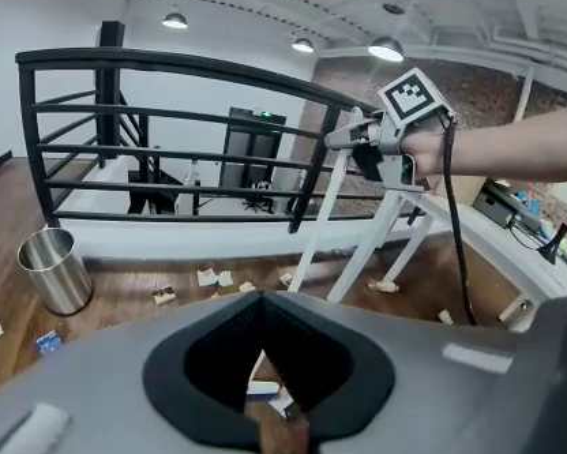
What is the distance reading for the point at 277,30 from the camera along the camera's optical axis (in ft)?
13.656

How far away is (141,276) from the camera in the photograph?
88.6 cm

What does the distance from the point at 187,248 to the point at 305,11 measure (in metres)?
4.953

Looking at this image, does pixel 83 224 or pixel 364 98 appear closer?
pixel 83 224

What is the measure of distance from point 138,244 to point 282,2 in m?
4.827

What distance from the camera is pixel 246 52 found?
4.264 meters

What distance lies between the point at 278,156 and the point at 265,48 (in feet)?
11.535

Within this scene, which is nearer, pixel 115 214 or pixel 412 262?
pixel 115 214

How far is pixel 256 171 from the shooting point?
22.798ft

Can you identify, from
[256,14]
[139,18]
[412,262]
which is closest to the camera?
[412,262]

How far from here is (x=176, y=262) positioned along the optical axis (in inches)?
40.57

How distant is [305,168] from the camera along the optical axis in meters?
1.099

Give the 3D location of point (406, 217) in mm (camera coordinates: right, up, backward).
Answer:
(1261, 66, -1990)

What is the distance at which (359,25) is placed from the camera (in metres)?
3.235

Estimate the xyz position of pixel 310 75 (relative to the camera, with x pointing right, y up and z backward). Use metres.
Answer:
(0.967, 4.685, -5.409)

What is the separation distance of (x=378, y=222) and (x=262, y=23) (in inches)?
246.65

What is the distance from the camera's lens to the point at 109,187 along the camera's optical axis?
28.87 inches

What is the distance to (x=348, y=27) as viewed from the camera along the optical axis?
10.938 feet

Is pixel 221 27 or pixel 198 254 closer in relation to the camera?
pixel 198 254

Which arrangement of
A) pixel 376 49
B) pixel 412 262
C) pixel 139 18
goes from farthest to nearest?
pixel 139 18, pixel 376 49, pixel 412 262

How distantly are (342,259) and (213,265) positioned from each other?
2.909 feet

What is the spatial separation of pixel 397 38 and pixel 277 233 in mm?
4938

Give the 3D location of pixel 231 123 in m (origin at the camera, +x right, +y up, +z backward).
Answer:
(-0.219, 0.440, -0.782)
